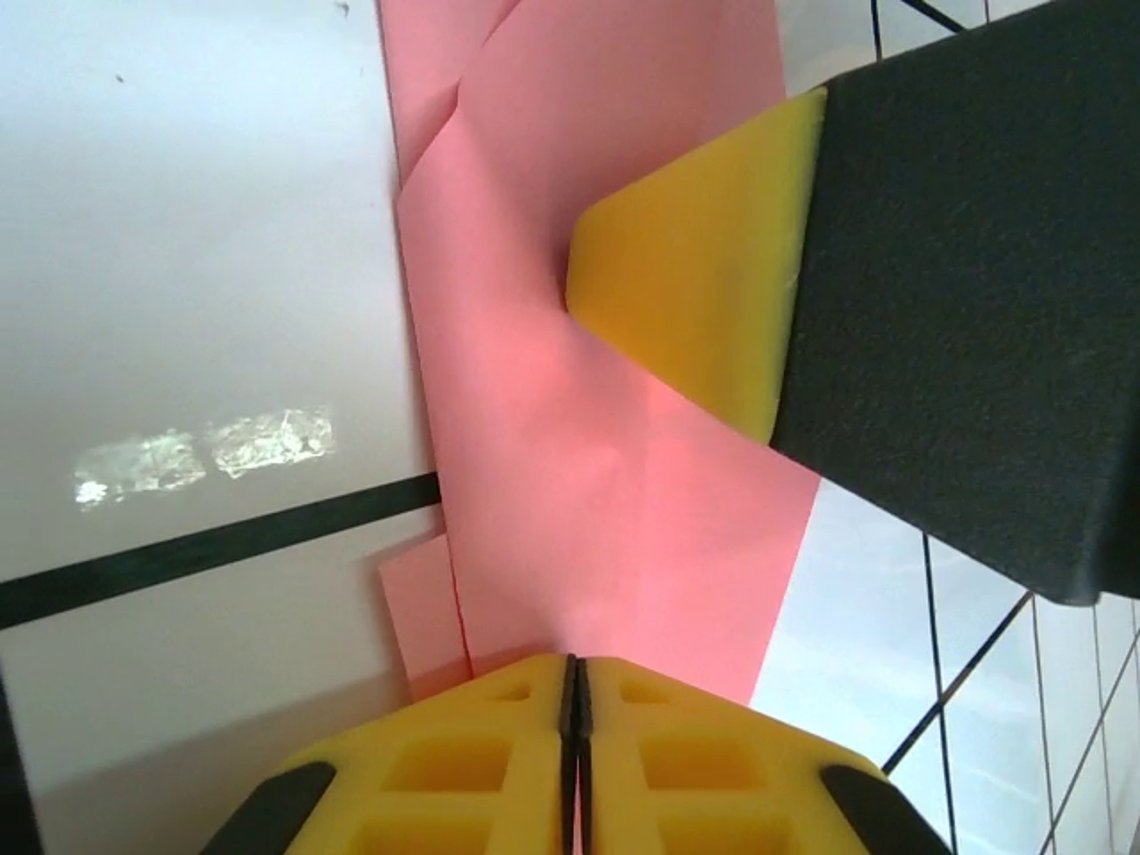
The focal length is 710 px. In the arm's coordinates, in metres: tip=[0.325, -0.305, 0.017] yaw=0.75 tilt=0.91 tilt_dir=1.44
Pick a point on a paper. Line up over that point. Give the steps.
Paper: pixel (618, 526)
Spot straight below the gripper: (538, 676)
Gap right in the image ~ 0.015 m
Gap up in the image ~ 0.020 m
Image right, in the arm's axes = (cos(yaw), sin(yaw)) = (cos(0.75), sin(0.75)) = (0.732, 0.682)
Image up, in the arm's axes = (-sin(yaw), cos(yaw)) = (-0.682, 0.732)
Move = gap right * image right + gap up * image up = 0.015 * (0.732, 0.682) + 0.020 * (-0.682, 0.732) = (-0.003, 0.025) m
New position = tip + move = (0.325, -0.305) + (-0.003, 0.025) = (0.322, -0.280) m
Length of the move = sqrt((-0.003)**2 + 0.025**2) = 0.025 m
Lined up before the move (within 0.02 m)? 0.025 >= 0.02, so no
